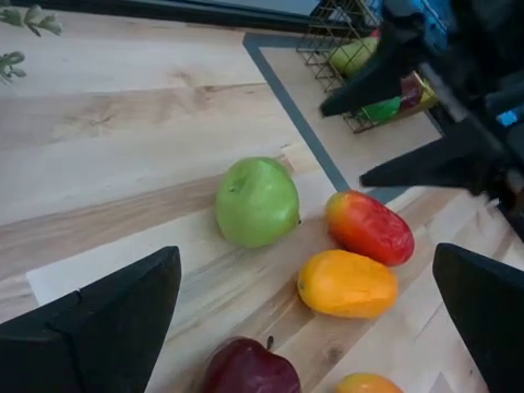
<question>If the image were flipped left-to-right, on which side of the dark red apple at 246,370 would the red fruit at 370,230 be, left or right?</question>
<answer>left</answer>
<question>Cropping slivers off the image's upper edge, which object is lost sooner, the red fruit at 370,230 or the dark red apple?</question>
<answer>the red fruit</answer>
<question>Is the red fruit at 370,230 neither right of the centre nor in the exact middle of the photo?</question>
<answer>no</answer>
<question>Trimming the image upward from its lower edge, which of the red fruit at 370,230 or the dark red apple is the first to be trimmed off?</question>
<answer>the dark red apple</answer>
